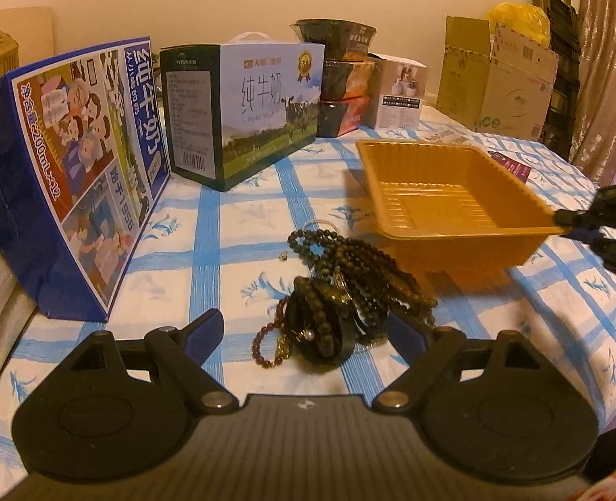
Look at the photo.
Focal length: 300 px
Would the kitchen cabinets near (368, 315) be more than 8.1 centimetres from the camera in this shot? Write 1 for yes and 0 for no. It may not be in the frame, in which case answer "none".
none
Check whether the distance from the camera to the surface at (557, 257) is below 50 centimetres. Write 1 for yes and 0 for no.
1
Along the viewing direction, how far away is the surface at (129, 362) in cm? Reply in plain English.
About 8.3 centimetres from the camera.
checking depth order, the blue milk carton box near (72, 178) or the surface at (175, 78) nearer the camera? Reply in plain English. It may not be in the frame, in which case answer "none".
That's the blue milk carton box near (72, 178).
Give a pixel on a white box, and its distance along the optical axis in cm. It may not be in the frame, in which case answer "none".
(398, 92), 61.4 centimetres
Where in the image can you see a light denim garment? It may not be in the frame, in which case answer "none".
none
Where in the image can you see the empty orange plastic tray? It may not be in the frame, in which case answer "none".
(454, 247)
